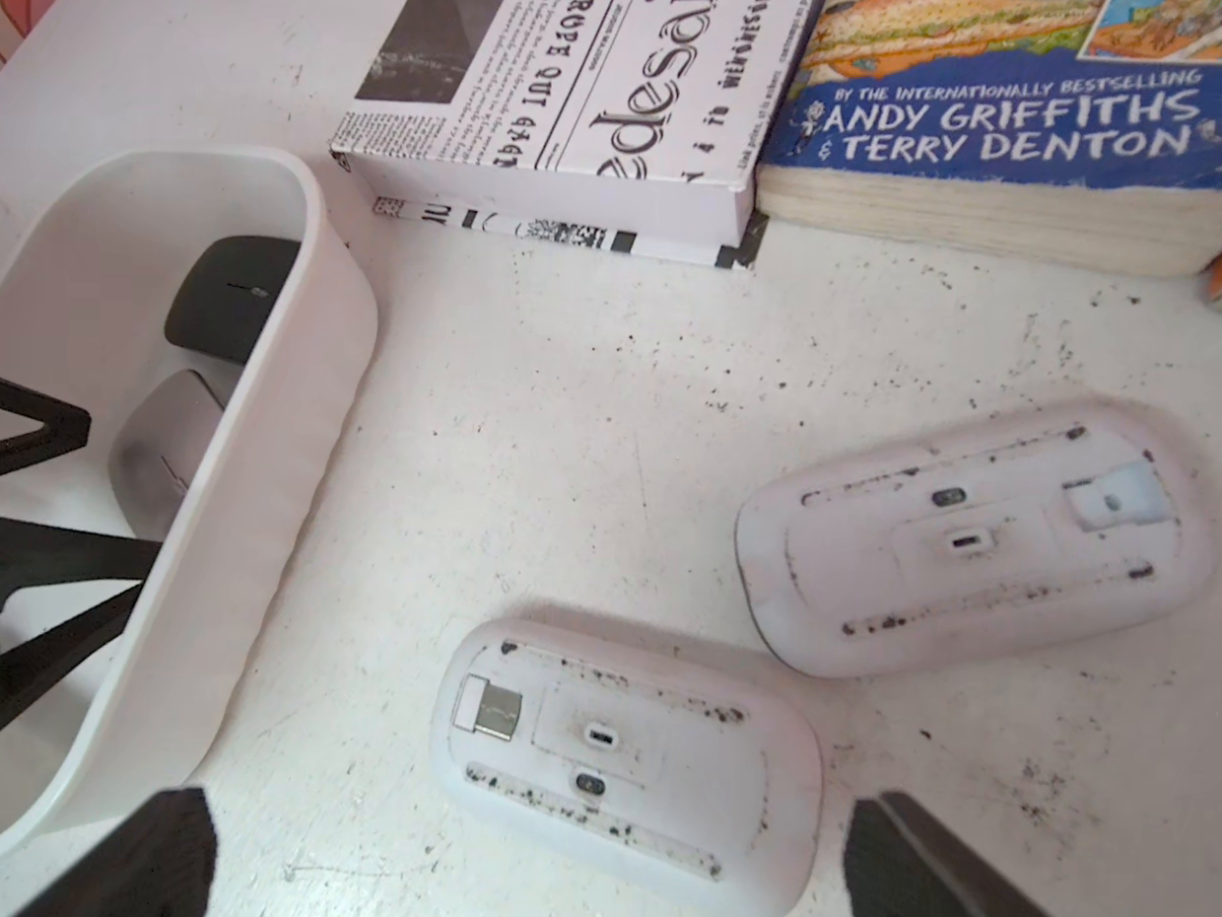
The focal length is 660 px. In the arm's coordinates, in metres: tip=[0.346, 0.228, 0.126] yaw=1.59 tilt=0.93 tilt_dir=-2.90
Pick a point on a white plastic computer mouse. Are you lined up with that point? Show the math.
White plastic computer mouse: pixel (622, 753)
Going straight down, the gripper lands at: (643, 809)
Offset right in the image ≈ -0.005 m
Offset up in the image ≈ 0.012 m
Image right, in the arm's axes = (cos(yaw), sin(yaw)) = (cos(1.59), sin(1.59)) = (-0.019, 1.000)
Image up, in the arm's axes = (-sin(yaw), cos(yaw)) = (-1.000, -0.019)
Move = offset right × image right + offset up × image up = -0.005 × (-0.019, 1.000) + 0.012 × (-1.000, -0.019) = (-0.012, -0.005) m
Goal = tip + move = (0.346, 0.228) + (-0.012, -0.005) = (0.334, 0.223) m
Distance to move = √((-0.012)² + (-0.005)²) = 0.013 m
Lined up (within 0.02 m)? 0.013 < 0.02, so yes
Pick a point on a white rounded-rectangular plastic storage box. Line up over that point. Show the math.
White rounded-rectangular plastic storage box: pixel (109, 740)
Going straight down, the gripper lands at: (643, 809)
Offset right in the image ≈ -0.158 m
Offset up in the image ≈ 0.015 m
Image right, in the arm's axes = (cos(yaw), sin(yaw)) = (cos(1.59), sin(1.59)) = (-0.019, 1.000)
Image up, in the arm's axes = (-sin(yaw), cos(yaw)) = (-1.000, -0.019)
Move = offset right × image right + offset up × image up = -0.158 × (-0.019, 1.000) + 0.015 × (-1.000, -0.019) = (-0.012, -0.158) m
Goal = tip + move = (0.346, 0.228) + (-0.012, -0.158) = (0.334, 0.070) m
Distance to move = √((-0.012)² + (-0.158)²) = 0.158 m
Lined up already (within 0.02 m)? 0.158 ≥ 0.02, so no
